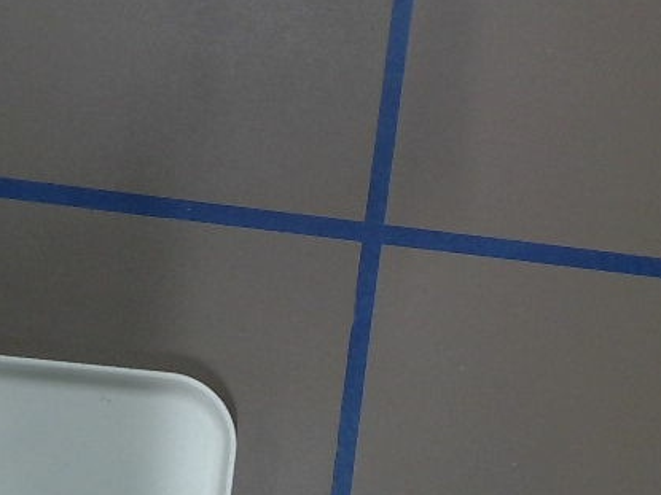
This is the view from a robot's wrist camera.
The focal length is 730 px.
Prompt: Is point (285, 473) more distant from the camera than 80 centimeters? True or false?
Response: false

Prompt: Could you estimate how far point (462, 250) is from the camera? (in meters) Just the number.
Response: 0.379

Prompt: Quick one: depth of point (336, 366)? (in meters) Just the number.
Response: 0.367

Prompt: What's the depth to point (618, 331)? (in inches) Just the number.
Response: 15.3

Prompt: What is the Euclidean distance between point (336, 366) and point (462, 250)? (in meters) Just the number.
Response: 0.087

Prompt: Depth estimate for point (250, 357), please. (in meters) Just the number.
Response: 0.362

